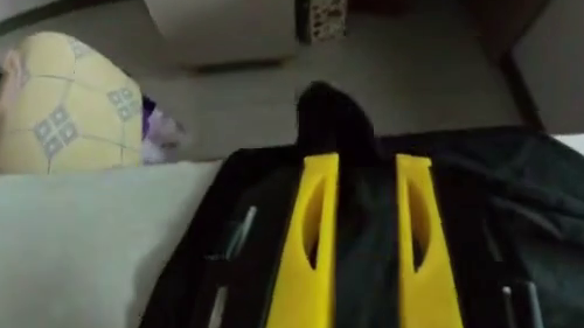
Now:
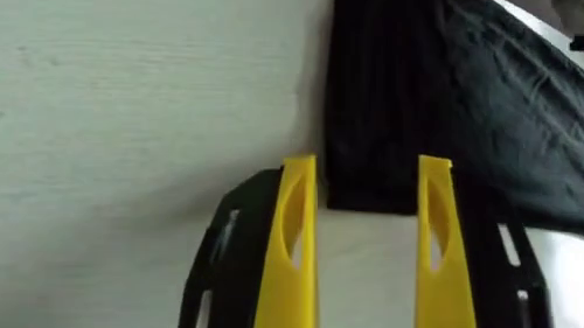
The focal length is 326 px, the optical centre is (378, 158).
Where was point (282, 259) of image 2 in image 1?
moved
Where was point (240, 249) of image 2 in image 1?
on the gripper
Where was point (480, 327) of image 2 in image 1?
on the gripper
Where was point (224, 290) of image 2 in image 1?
on the gripper
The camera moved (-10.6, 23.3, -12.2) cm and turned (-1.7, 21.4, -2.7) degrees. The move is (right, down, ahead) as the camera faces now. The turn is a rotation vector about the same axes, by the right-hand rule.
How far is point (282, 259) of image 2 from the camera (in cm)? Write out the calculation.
In image 1: it moved, so can't triangulate
Estimated depth: about 8.1 cm
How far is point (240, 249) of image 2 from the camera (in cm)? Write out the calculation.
In image 1: it moves with the camera, so can't triangulate
Estimated depth: about 8.2 cm
